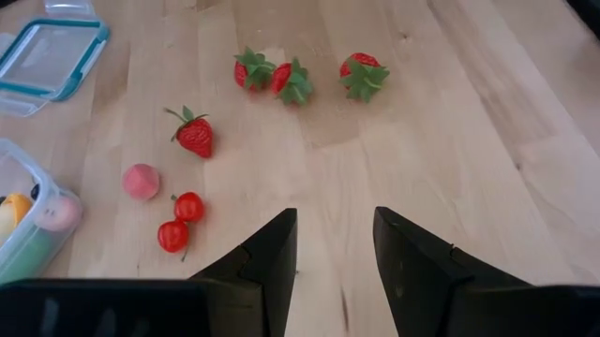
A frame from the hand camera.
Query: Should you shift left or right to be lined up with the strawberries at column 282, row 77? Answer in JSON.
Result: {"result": "left"}
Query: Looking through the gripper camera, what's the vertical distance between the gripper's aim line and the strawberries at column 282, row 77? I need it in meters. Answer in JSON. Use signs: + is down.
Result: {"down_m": -0.043}
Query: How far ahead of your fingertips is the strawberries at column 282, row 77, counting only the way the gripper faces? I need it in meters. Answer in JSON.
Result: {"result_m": 0.170}
